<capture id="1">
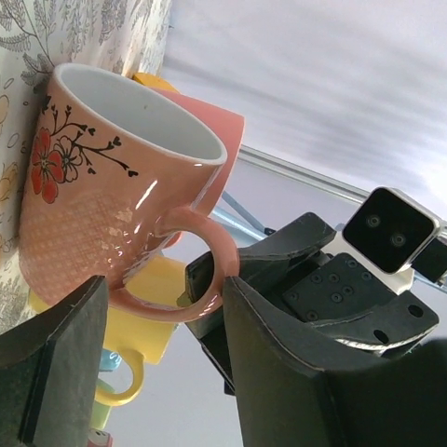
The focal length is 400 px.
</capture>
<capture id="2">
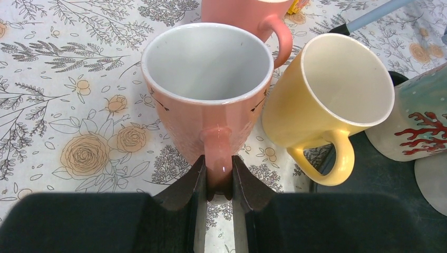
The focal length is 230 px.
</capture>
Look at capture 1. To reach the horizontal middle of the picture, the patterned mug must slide right.
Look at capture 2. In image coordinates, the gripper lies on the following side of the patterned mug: left.
